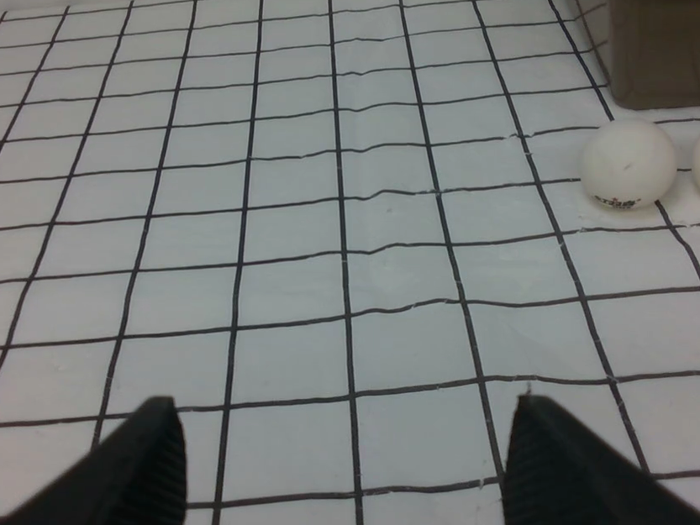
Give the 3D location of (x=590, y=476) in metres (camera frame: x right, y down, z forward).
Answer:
(0.028, 0.025, 0.090)

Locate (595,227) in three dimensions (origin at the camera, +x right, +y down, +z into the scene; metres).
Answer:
(0.109, -0.016, 0.342)

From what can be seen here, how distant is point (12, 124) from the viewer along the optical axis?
0.441 metres

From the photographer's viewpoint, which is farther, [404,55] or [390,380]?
[404,55]

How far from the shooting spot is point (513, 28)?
18.99 inches

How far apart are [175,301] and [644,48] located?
253mm

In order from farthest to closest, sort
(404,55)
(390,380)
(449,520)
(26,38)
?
(26,38), (404,55), (390,380), (449,520)

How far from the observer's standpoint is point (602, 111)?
0.408 m

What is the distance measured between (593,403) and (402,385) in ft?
0.223

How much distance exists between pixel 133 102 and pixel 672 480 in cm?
34.9

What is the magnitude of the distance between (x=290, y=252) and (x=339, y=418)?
0.309 feet

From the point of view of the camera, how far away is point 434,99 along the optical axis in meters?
0.429

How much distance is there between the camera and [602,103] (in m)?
0.412

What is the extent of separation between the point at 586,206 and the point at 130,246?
213 mm

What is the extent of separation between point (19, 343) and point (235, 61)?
239 millimetres

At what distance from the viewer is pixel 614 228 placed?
0.340 m

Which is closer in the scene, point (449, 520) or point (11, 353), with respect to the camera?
point (449, 520)

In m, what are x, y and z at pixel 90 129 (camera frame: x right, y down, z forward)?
(-0.148, -0.076, 0.431)

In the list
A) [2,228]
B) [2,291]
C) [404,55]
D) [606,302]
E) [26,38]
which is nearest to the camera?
[606,302]

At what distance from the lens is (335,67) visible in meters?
0.463

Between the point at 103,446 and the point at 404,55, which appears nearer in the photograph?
the point at 103,446

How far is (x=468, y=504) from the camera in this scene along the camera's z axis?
0.248 meters

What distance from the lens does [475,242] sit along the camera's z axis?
1.116ft
